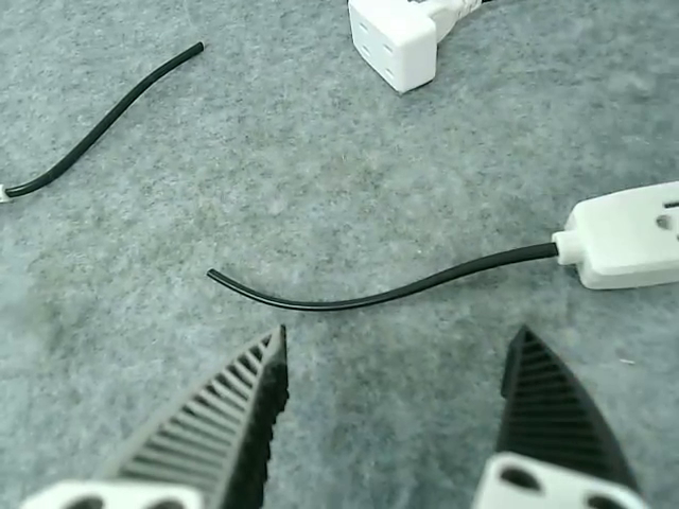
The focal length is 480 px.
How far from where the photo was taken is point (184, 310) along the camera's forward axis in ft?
0.62

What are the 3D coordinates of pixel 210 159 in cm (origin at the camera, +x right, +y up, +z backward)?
(-5.9, 4.5, -22.4)

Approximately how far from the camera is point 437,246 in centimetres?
18.3

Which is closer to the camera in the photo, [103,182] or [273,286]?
[273,286]

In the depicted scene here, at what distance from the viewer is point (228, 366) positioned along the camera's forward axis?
0.355ft

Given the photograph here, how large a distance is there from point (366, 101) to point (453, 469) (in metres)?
0.16

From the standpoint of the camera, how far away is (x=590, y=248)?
155 mm

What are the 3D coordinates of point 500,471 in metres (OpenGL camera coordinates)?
(0.024, -0.032, -0.071)

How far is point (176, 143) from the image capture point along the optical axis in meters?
0.23

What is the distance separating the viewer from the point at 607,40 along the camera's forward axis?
0.699 ft

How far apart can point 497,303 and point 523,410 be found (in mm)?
85

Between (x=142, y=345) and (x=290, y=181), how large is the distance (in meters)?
0.09

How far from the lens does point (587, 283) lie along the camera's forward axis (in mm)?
162

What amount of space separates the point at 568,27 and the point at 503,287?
0.14 metres

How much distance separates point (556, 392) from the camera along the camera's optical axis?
0.296 ft

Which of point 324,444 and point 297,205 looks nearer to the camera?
point 324,444

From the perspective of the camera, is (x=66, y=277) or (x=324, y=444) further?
(x=66, y=277)

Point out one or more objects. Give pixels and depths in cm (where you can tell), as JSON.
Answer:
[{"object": "black cable", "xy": [371, 298]}, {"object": "white outlet socket block", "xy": [398, 44], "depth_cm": 20.1}, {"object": "white connector", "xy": [631, 234], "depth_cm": 15.5}]
